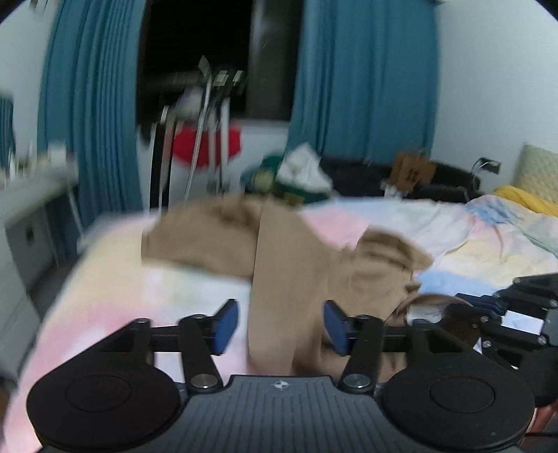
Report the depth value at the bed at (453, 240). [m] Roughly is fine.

0.6 m

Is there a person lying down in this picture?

No, nobody is lying down in the picture.

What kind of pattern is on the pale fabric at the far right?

It has soft, swirling patches of blue and yellow on a pale background.

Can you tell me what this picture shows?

A blurry view of a bedroom shows a bed with a crumpled brown cloth on it, blue curtains around a dark window behind, and black gripper fingers in the foreground.

